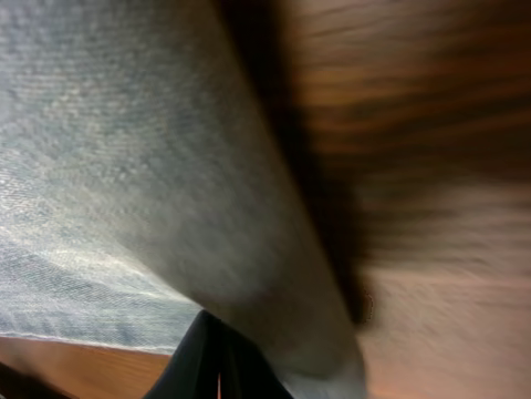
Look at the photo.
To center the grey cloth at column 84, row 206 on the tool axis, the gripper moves 3.6 cm left and 2.9 cm up.
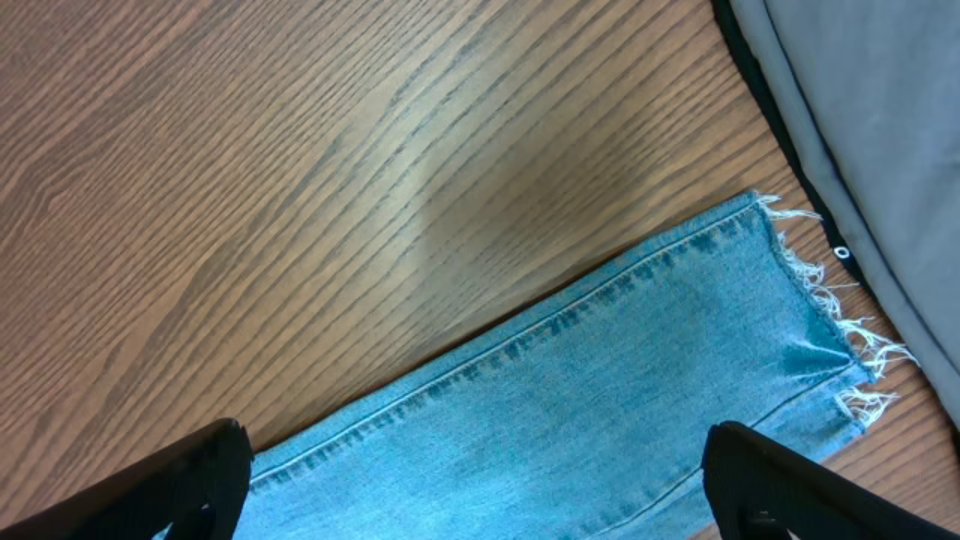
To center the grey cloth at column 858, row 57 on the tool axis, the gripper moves 18.2 cm right and 6.7 cm up.
